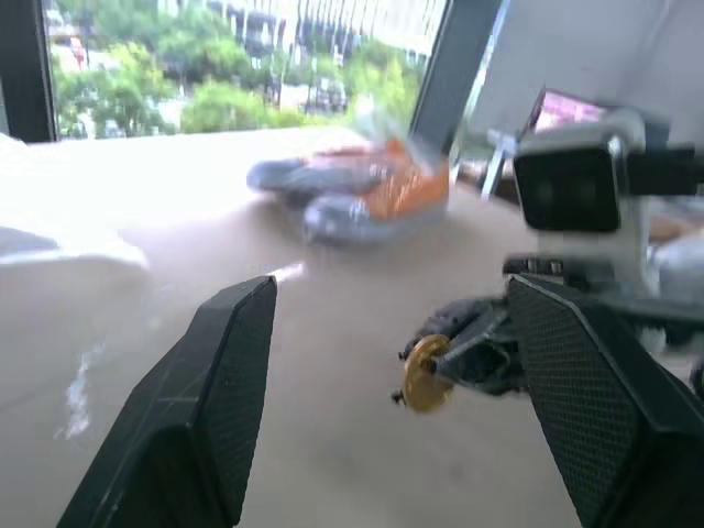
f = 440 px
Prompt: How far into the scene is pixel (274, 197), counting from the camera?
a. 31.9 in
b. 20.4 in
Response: b

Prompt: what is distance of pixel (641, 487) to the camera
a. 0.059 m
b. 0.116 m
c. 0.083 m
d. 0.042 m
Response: a

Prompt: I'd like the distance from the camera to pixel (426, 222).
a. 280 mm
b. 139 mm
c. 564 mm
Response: c

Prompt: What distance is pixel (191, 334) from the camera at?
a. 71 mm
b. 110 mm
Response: a

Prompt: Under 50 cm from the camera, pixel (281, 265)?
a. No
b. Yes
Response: b

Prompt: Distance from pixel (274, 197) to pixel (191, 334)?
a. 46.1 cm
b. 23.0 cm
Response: a

